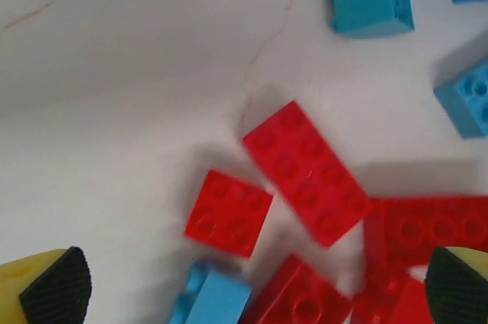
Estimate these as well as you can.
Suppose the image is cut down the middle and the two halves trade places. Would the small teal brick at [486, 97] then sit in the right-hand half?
No.

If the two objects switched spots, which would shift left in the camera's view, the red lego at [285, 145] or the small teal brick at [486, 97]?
The small teal brick.

